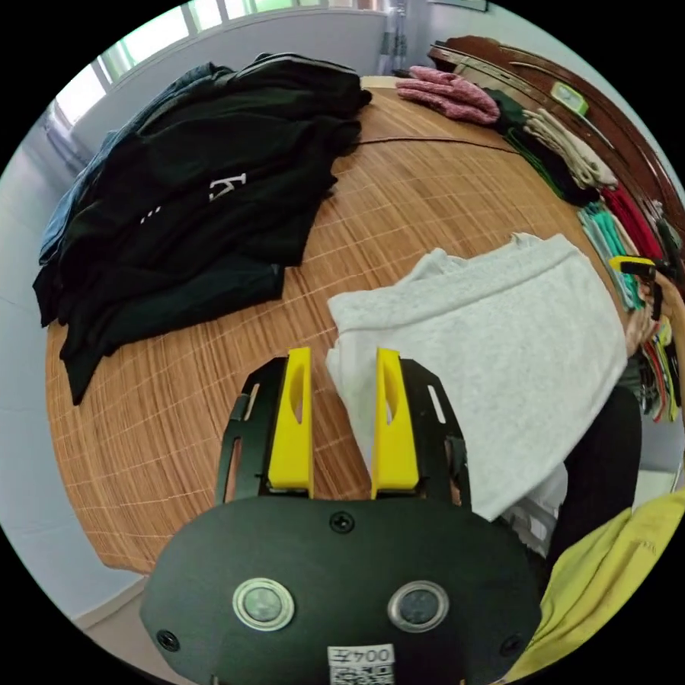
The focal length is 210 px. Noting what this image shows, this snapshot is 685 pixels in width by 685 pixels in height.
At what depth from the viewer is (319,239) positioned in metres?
0.419

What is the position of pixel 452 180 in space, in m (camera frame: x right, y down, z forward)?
(0.314, -0.465, 0.470)

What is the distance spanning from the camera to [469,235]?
1.388 feet

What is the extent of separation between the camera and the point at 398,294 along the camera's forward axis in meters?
0.346

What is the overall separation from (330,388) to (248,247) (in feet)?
0.961

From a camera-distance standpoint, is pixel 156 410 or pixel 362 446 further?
pixel 156 410

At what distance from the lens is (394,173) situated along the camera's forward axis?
1.545ft

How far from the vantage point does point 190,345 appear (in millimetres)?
370

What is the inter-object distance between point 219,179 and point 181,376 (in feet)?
1.309

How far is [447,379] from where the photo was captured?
315 millimetres

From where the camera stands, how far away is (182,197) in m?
0.298

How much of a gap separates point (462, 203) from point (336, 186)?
32.7 cm

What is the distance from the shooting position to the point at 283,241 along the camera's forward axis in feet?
1.212

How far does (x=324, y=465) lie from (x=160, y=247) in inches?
20.59

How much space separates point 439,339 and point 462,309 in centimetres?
8.2

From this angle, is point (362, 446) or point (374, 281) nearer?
point (362, 446)

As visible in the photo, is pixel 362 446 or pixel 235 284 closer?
pixel 362 446

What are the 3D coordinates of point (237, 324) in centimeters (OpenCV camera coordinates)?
(-19.7, -3.5, 37.6)

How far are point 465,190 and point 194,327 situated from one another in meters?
0.758

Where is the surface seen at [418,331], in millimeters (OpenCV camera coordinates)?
(121, -18, 330)

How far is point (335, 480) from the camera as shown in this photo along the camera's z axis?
30.7 centimetres
